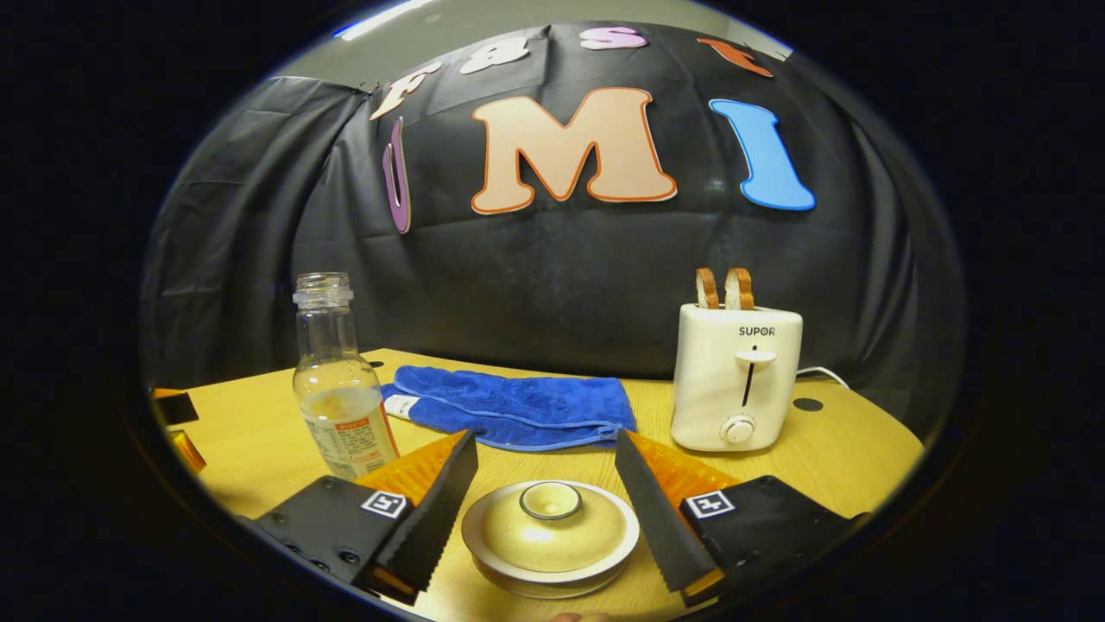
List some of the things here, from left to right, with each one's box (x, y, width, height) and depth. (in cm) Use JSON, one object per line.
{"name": "clear glass bottle", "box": [293, 272, 106, 208], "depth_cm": 12.0}
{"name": "blue towel", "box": [382, 365, 254, 87], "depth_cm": 31.4}
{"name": "purple letter U", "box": [382, 116, 29, 117], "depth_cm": 49.4}
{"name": "orange letter M", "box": [471, 87, 206, 127], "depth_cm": 37.5}
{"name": "white toaster", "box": [672, 304, 131, 148], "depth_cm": 20.8}
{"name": "bread slice", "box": [696, 268, 23, 41], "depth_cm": 29.1}
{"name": "bread slice", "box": [725, 268, 30, 42], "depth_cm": 27.7}

